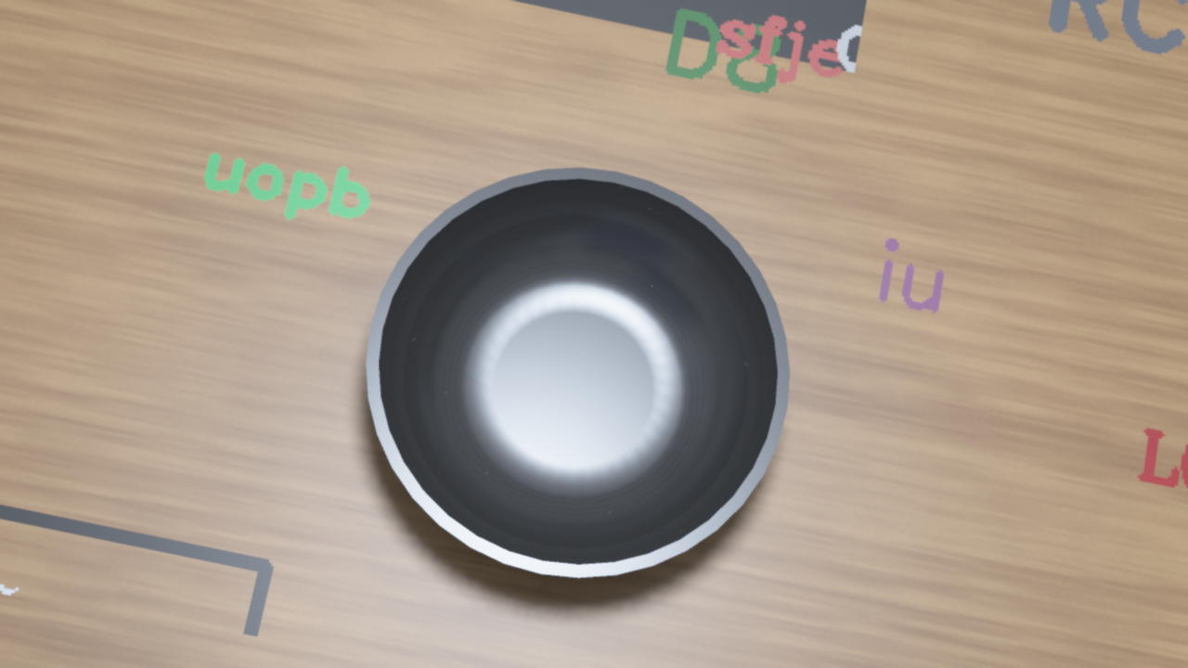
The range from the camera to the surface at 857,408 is 64.5 centimeters.
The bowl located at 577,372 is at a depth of 63.8 centimeters.
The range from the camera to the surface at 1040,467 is 64.5 centimeters.
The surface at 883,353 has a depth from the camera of 65.0 centimeters.
